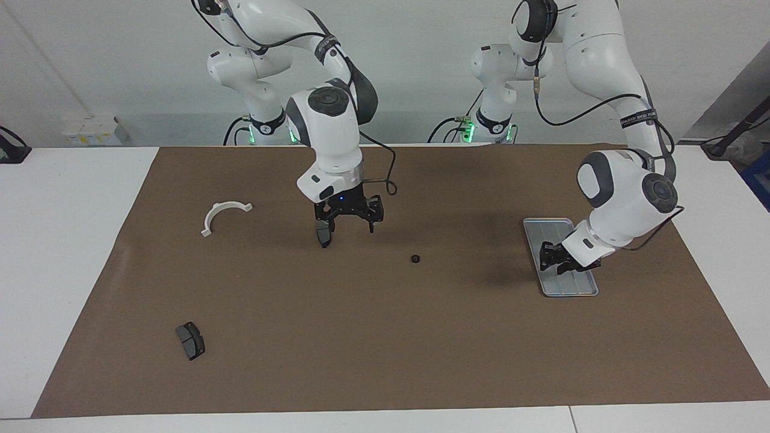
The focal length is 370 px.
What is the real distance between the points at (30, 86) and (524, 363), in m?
2.320
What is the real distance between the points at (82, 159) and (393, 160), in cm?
99.2
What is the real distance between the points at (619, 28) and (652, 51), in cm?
133.2
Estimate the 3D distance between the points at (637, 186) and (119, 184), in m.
1.332
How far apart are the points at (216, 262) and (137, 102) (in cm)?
131.5
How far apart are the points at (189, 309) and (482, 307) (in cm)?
71.5
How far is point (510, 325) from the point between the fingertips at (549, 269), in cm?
17.0
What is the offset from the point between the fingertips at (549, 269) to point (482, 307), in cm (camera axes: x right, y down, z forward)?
-16.8, 9.3, -0.3
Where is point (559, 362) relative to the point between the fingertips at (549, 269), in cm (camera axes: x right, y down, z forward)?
-1.1, 20.0, -7.8
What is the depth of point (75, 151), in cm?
119.3
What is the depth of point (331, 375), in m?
0.814
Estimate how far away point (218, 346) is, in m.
0.848
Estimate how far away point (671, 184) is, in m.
0.621
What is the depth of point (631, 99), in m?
0.728
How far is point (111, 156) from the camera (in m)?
1.189
